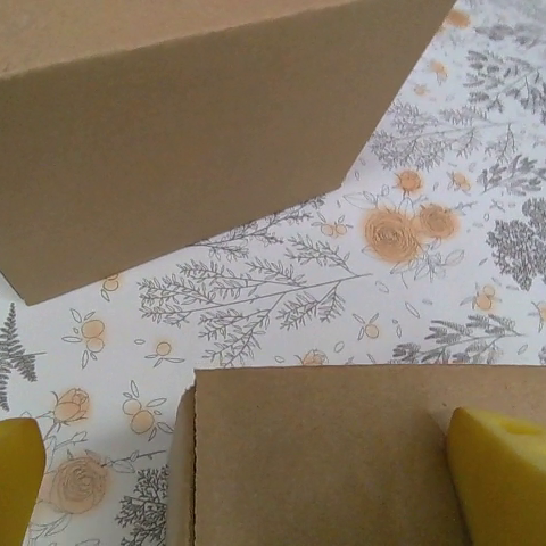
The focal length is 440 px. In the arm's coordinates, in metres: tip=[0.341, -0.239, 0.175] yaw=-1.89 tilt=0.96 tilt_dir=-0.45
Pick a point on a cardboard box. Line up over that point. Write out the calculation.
Cardboard box: at (289, 455)
Where the gripper would land: (240, 437)
Gap right in the picture: about 0.011 m
Gap up in the picture: about -0.004 m
Picture right, in the arm's axes = (cos(yaw), sin(yaw)) = (cos(-1.89), sin(-1.89)) = (-0.314, -0.949)
Picture up, in the arm's axes = (-sin(yaw), cos(yaw)) = (0.949, -0.314)
Move = gap right * picture right + gap up * picture up = 0.011 * (-0.314, -0.949) + (-0.004) * (0.949, -0.314) = (-0.007, -0.009) m
Goal = tip + move = (0.341, -0.239) + (-0.007, -0.009) = (0.334, -0.248) m
Distance to move = sqrt((-0.007)^2 + (-0.009)^2) = 0.011 m
Lined up to begin with (within 0.02 m)? 0.011 < 0.02, so yes
